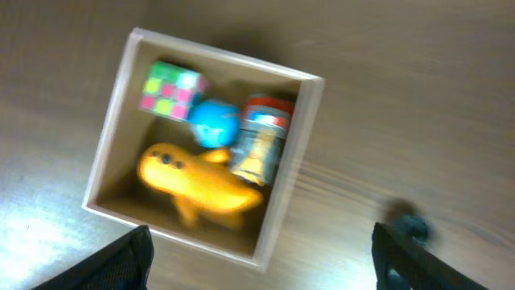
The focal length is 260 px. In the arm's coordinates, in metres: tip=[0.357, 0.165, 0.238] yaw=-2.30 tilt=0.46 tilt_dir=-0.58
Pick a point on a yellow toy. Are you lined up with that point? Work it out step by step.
Yellow toy: pixel (206, 189)
Going straight down, the gripper lands at: (268, 183)
Error right in the picture ~ -0.067 m
Error up in the picture ~ -0.009 m
Picture right, in the arm's axes = (cos(yaw), sin(yaw)) = (cos(-2.30), sin(-2.30)) = (-0.666, -0.746)
Picture up, in the arm's axes = (-sin(yaw), cos(yaw)) = (0.746, -0.666)
Move = error right * picture right + error up * picture up = -0.067 * (-0.666, -0.746) + (-0.009) * (0.746, -0.666) = (0.038, 0.056) m
New position = tip + move = (0.357, 0.165) + (0.038, 0.056) = (0.395, 0.221) m
Distance to move = sqrt(0.038**2 + 0.056**2) = 0.068 m
Lined up (within 0.02 m)? 0.068 >= 0.02, so no
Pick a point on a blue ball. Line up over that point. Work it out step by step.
Blue ball: pixel (213, 117)
Going straight down, the gripper lands at: (268, 183)
Error right in the picture ~ -0.062 m
Error up in the picture ~ 0.071 m
Picture right, in the arm's axes = (cos(yaw), sin(yaw)) = (cos(-2.30), sin(-2.30)) = (-0.666, -0.746)
Picture up, in the arm's axes = (-sin(yaw), cos(yaw)) = (0.746, -0.666)
Move = error right * picture right + error up * picture up = -0.062 * (-0.666, -0.746) + 0.071 * (0.746, -0.666) = (0.094, -0.001) m
New position = tip + move = (0.357, 0.165) + (0.094, -0.001) = (0.451, 0.164) m
Distance to move = sqrt(0.094**2 + (-0.001)**2) = 0.094 m
Lined up to begin with (within 0.02 m)? 0.094 >= 0.02, so no
